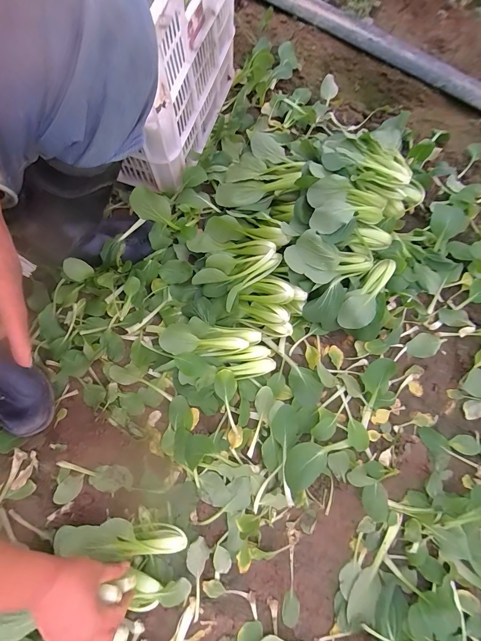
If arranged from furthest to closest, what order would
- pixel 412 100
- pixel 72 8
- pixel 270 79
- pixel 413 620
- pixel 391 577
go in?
1. pixel 412 100
2. pixel 270 79
3. pixel 391 577
4. pixel 413 620
5. pixel 72 8

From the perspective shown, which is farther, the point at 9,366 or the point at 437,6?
the point at 437,6

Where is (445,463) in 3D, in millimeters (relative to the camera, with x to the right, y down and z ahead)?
(375, 261, 558)

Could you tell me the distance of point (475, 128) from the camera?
748mm

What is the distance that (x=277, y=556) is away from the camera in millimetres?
530

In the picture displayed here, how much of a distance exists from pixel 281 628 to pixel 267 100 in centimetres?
105.6

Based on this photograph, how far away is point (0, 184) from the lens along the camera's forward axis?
0.902ft

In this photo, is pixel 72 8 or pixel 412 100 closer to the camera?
pixel 72 8

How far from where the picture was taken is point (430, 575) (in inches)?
19.38

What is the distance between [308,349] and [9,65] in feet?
1.77

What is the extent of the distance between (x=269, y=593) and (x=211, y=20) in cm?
98.7

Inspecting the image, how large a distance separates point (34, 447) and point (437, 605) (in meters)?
0.70

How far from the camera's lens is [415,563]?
0.51m

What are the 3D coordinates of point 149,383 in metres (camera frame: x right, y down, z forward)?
(-0.170, 0.118, 0.569)

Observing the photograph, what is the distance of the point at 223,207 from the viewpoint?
0.64m

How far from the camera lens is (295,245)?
525mm

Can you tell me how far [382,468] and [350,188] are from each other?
19.59 inches

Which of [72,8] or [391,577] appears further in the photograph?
[391,577]

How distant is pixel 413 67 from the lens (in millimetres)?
768

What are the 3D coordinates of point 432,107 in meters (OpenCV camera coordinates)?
(0.482, -0.535, 0.769)

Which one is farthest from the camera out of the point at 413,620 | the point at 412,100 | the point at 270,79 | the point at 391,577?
the point at 412,100

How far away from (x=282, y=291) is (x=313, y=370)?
16.0 cm

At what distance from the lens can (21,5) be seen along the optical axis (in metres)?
0.24
